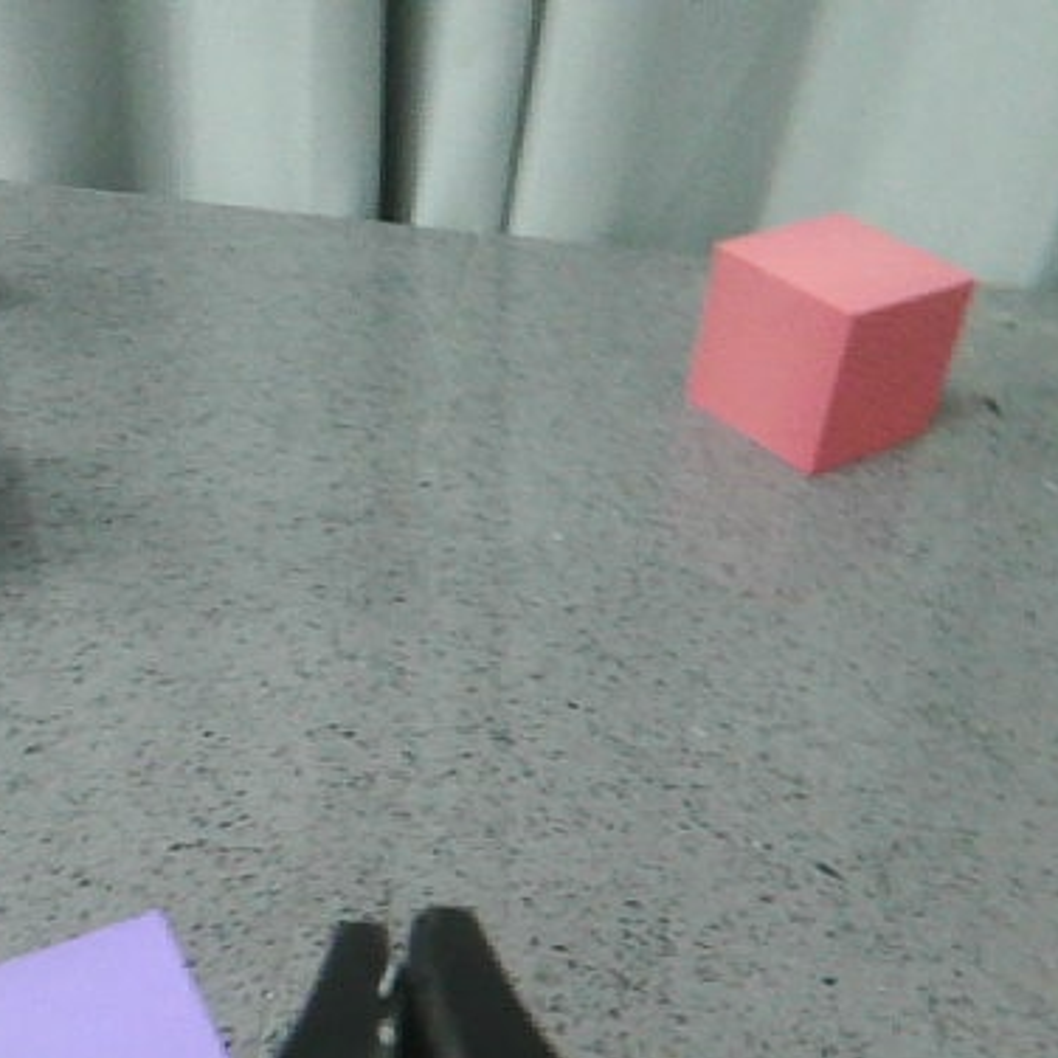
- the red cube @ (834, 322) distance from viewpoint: 0.442 meters
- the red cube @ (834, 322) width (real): 0.086 meters
